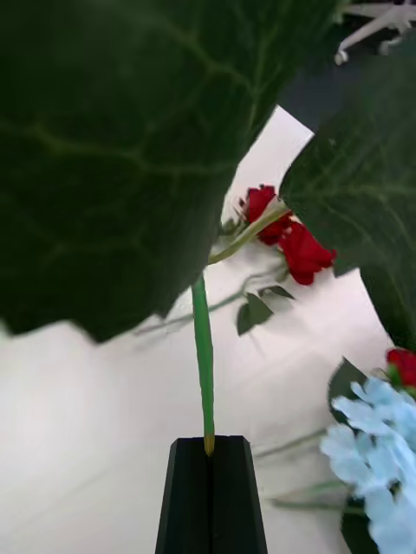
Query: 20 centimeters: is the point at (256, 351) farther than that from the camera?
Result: Yep.
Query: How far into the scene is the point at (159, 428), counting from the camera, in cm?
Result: The z-distance from the camera to the point at (159, 428) is 43.3 centimeters.
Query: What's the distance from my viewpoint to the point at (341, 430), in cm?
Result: Measured from the camera, the point at (341, 430) is 32.6 centimeters away.
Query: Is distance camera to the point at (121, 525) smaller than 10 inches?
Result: Nope.
